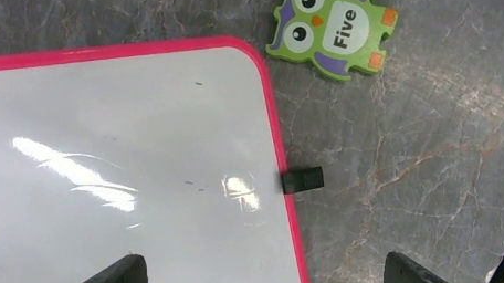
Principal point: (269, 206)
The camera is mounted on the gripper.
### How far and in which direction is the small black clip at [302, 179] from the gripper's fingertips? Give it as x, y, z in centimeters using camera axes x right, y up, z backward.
(2.2, 3.4, -13.8)

